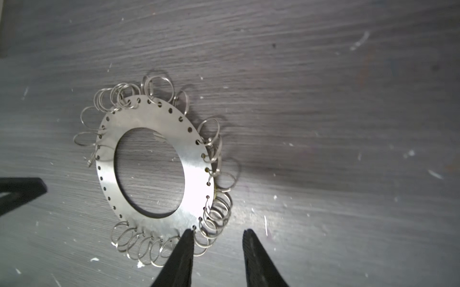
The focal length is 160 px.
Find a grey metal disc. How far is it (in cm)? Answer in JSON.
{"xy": [151, 117], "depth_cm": 14.8}
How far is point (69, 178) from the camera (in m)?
0.198
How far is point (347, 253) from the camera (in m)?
0.119
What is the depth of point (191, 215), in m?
0.152
